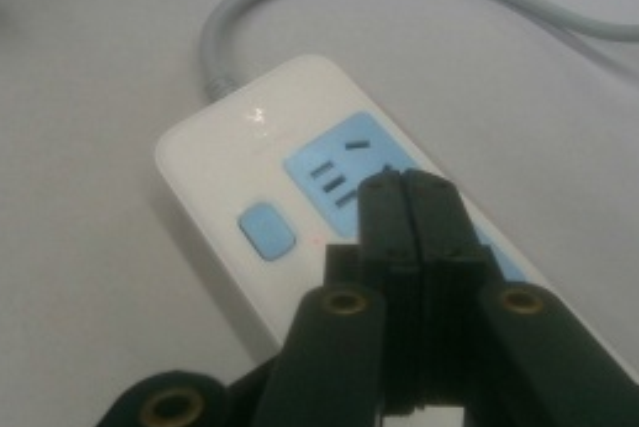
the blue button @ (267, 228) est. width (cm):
1.1
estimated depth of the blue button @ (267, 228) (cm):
15.7
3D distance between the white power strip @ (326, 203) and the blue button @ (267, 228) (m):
0.019
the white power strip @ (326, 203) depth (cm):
16.1
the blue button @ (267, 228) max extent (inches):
0.7
